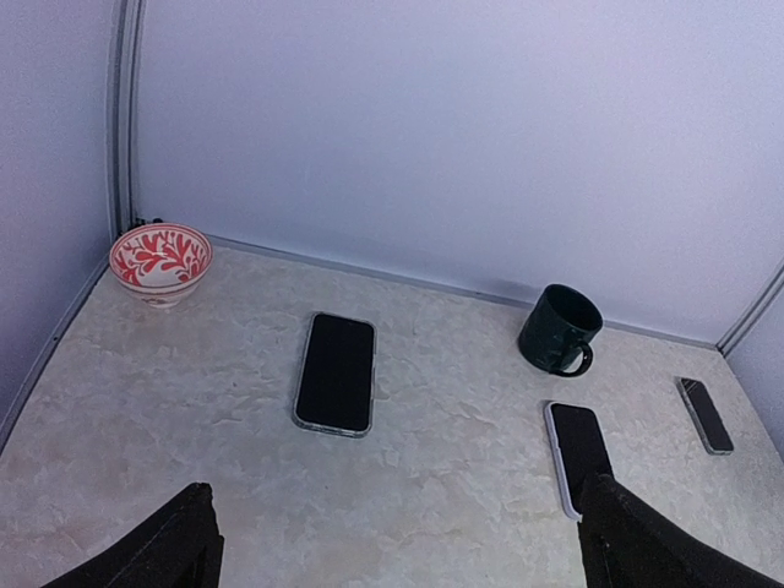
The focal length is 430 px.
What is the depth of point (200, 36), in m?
0.397
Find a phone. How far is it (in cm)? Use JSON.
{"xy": [333, 403], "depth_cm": 40.1}
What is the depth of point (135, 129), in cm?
45.3
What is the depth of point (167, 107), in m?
0.445
